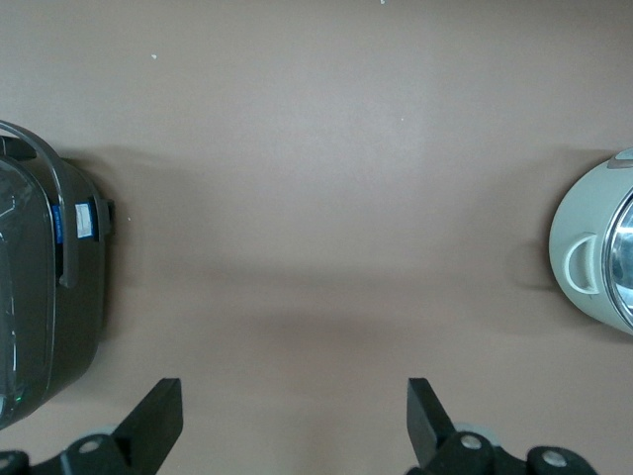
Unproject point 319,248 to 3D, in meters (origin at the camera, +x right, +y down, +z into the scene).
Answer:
(0.001, 0.011, 0.583)

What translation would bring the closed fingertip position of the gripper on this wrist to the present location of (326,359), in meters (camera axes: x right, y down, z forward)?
(0.022, 0.125, 0.443)

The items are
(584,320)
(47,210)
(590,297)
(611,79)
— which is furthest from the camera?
(584,320)

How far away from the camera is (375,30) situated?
537 mm

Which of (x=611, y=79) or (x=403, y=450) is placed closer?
(x=611, y=79)

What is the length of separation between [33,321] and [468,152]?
601 millimetres

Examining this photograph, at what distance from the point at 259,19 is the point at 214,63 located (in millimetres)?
90

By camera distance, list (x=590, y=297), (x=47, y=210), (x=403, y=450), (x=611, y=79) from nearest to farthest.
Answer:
(x=47, y=210) → (x=590, y=297) → (x=611, y=79) → (x=403, y=450)

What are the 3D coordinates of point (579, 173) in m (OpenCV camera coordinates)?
(0.377, -0.099, 0.551)

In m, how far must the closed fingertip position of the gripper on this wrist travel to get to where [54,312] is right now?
0.428

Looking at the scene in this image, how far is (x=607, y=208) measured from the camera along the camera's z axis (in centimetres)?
44.2

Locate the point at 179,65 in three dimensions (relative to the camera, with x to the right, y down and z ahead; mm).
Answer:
(-204, -257, 556)

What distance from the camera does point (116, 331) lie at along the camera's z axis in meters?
0.618

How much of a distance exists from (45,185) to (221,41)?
0.305 m

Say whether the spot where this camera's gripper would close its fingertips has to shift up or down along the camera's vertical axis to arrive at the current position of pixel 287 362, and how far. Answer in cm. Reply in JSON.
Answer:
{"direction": "down", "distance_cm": 13.1}

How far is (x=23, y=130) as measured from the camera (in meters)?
0.451

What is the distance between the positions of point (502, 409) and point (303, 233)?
1.388ft

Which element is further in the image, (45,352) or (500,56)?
(500,56)

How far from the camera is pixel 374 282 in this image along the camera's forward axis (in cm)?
58.7

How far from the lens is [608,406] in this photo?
59.6 cm

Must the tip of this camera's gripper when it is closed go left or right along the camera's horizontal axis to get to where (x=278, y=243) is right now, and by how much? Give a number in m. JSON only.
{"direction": "left", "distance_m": 0.052}

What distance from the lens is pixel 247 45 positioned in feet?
1.795

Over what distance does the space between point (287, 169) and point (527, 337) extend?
449 mm

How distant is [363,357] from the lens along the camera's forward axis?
60.4 cm

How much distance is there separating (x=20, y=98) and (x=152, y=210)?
25.7 cm

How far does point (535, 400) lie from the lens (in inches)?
23.65

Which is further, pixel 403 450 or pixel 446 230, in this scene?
pixel 403 450
